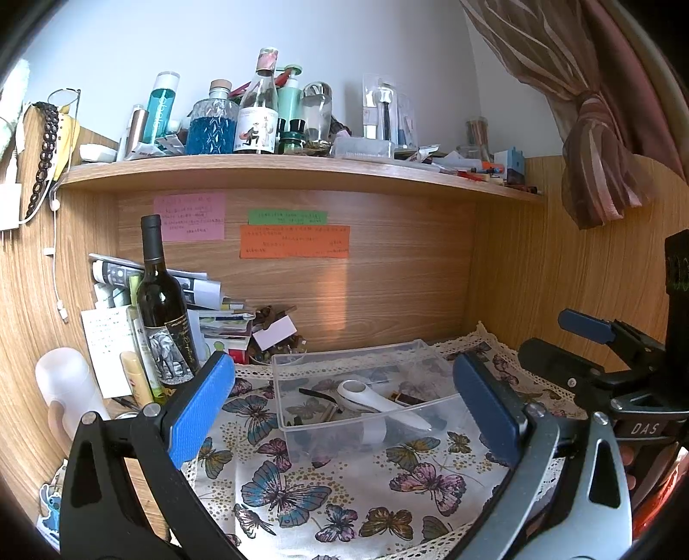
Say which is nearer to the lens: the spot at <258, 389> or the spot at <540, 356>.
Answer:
spot at <540, 356>
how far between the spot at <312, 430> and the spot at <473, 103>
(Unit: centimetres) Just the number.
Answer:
77.2
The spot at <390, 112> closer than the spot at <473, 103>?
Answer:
yes
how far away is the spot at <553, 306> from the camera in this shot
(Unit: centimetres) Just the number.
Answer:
36.5
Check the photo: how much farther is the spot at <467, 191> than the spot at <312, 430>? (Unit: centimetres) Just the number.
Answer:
9.2
